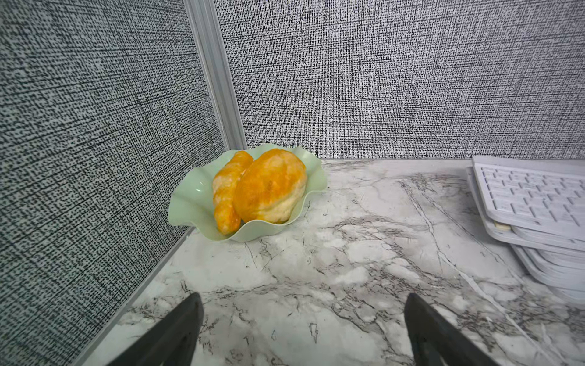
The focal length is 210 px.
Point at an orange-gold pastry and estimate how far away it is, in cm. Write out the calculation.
Pixel: (273, 182)
Opposite edges: (244, 173), (295, 203)
Size in the image = √((295 - 244)² + (203 - 173)²) = 59 px
Real size ≈ 7.2 cm
Distance from the camera = focal length × real size / size in the image = 210 × 7.2 / 59 = 25.6 cm
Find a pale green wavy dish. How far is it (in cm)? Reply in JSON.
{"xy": [192, 197], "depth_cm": 30.6}
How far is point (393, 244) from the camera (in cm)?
25.7
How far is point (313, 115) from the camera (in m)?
0.50
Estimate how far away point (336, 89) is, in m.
0.46
